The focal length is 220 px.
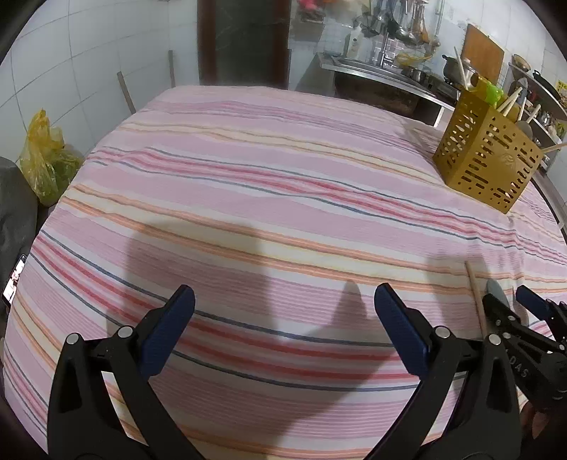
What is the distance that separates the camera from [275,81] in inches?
50.77

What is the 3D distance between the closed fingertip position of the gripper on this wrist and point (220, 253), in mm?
45

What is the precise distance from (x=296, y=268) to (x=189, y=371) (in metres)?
0.092

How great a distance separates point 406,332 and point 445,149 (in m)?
0.291

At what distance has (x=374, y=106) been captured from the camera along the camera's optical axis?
906 mm

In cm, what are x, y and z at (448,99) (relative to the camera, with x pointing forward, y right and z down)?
(78.4, 89.7, -68.5)

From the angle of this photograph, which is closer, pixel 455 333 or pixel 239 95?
pixel 455 333

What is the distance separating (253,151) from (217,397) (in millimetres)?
210

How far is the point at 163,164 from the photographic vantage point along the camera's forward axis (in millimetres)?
190

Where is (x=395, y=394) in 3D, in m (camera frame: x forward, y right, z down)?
(0.088, 0.066, 0.100)

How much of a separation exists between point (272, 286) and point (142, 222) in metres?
0.112

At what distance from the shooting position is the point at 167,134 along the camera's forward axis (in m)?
0.225

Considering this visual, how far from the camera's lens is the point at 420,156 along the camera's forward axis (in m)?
0.256

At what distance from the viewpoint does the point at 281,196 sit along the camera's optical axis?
0.177m

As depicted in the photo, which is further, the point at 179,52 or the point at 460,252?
the point at 179,52

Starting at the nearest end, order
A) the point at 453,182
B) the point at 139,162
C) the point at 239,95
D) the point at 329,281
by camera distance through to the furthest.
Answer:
the point at 329,281 → the point at 139,162 → the point at 453,182 → the point at 239,95

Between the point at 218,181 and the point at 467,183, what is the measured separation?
1.007 feet

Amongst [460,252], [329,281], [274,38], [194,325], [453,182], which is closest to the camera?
[194,325]

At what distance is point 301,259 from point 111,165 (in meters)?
0.223

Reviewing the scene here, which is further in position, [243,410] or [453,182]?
[453,182]

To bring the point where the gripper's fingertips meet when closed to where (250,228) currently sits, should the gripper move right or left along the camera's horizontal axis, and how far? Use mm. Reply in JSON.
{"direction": "left", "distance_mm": 23}

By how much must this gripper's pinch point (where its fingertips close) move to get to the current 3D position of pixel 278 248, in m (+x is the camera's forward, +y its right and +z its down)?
(0.016, -0.003, -0.020)

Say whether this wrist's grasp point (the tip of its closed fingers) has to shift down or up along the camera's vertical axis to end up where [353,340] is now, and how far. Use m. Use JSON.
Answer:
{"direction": "down", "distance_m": 0.033}

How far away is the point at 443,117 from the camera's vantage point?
0.777 m

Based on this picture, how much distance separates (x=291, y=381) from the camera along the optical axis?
9.4 centimetres

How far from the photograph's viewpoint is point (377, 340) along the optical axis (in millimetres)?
111

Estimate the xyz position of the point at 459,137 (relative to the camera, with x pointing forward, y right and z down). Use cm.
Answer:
(20.3, 23.3, -11.7)
